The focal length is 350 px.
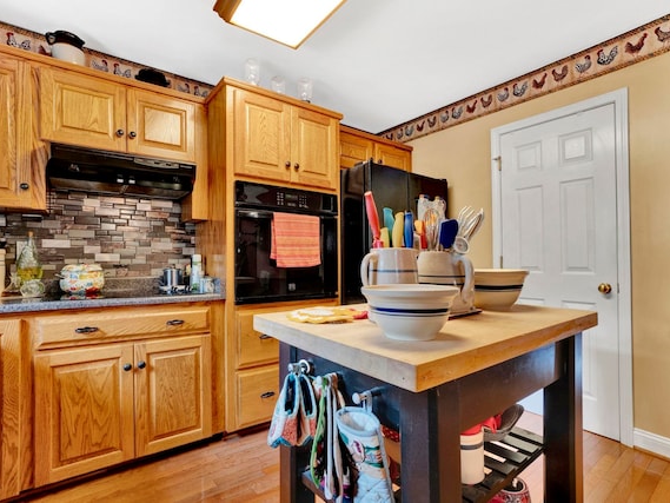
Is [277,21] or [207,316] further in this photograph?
[207,316]

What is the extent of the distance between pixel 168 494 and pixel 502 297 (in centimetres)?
170

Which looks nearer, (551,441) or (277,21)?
(551,441)

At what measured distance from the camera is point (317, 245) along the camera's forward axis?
2410 millimetres

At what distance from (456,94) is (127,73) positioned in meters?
2.45

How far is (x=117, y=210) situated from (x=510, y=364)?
7.94ft

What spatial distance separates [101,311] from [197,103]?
1.43 m

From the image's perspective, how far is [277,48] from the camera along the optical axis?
2178mm

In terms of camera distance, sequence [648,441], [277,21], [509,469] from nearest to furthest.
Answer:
[509,469] → [277,21] → [648,441]

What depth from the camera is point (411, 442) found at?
2.05 feet

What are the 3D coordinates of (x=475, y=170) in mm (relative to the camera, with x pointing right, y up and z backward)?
(1164, 675, -2873)

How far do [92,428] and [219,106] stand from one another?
1.88 m

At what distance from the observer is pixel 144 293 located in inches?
87.2

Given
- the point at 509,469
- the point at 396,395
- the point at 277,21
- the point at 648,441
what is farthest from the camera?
the point at 648,441

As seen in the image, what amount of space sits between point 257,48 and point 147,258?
156cm

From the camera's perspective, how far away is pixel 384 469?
67 centimetres

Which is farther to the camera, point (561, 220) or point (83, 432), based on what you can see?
point (561, 220)

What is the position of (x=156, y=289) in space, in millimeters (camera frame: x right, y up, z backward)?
(-1225, -258, -2357)

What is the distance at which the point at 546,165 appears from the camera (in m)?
2.40

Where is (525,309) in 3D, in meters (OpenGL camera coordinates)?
(0.60, -0.18, -1.08)

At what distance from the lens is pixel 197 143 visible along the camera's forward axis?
2.28m

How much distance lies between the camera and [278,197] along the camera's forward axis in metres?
2.27

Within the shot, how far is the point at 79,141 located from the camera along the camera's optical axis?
6.28 ft
